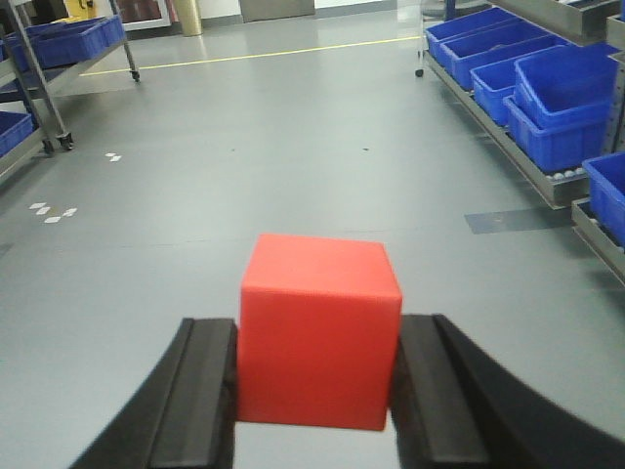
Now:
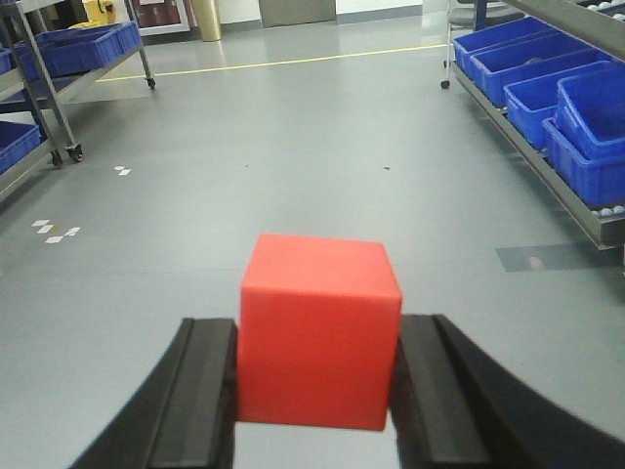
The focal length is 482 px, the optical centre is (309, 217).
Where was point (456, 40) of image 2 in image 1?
[428, 30]
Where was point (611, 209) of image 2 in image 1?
[563, 174]
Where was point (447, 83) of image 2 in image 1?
[421, 72]
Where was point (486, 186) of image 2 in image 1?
[457, 162]
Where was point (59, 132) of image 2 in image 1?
[50, 121]
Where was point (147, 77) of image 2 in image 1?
[132, 70]
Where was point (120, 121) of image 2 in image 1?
[107, 112]
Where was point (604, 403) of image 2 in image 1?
[556, 336]
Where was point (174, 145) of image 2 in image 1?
[162, 132]
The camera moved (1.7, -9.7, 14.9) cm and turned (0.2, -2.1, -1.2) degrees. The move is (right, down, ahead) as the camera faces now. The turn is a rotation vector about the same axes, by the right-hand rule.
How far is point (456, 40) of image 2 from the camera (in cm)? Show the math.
Match in image 1: (428, 30)
Lens distortion: small
Corrected for the turn = (428, 30) rotated by (-0.2, 2.1, 1.2) degrees = (451, 33)
Disparity in y = 33 - 40 = -7 px, too small to triangulate
Estimated depth ≈ 259.6 cm
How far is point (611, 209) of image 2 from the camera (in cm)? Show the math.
Match in image 1: (563, 174)
Lens distortion: small
Corrected for the turn = (563, 174) rotated by (-0.2, 2.1, 1.2) degrees = (587, 180)
Disparity in y = 180 - 209 = -29 px
Pixels from centre = 180 - 217 = -37 px
Depth = (focal length · move down - pixels from centre · move ahead) / disparity = (482 · (-9.7) - (-37) · 14.9) / (-29) = (-4675.4 - (-551.3)) / (-29) = -4124.1 / (-29) = 142.2 cm
